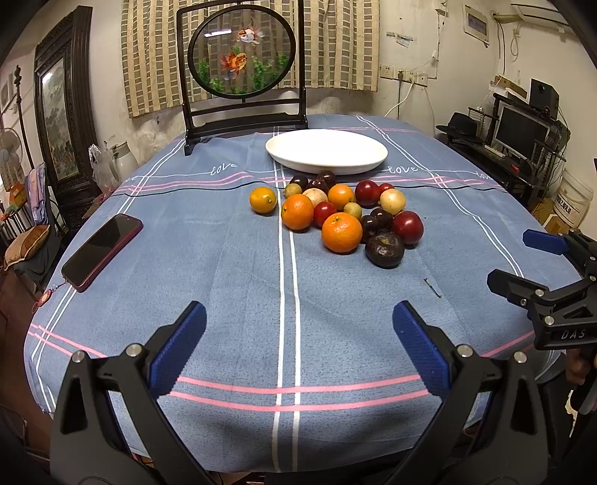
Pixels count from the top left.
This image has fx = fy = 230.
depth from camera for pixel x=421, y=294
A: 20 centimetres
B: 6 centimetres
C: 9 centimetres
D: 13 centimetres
A
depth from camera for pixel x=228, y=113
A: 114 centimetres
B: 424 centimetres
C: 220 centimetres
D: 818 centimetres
A
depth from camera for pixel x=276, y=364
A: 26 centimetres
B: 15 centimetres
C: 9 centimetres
B
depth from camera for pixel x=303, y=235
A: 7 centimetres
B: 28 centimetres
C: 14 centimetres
B
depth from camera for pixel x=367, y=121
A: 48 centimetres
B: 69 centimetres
B
